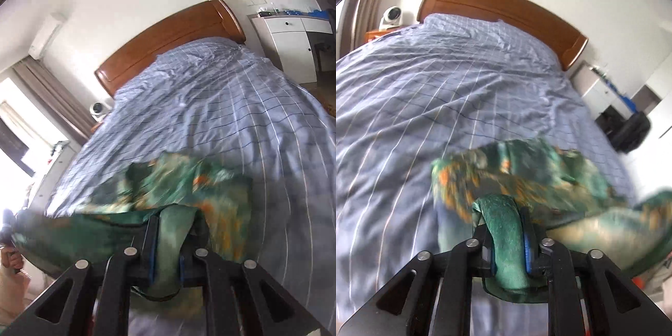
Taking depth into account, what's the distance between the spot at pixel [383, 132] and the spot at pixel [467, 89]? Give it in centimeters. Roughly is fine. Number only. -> 30
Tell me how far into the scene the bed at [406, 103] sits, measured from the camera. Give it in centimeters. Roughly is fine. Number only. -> 31
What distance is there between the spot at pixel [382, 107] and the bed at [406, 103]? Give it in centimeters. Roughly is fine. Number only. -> 6
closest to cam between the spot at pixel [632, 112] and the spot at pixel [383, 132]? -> spot at pixel [383, 132]
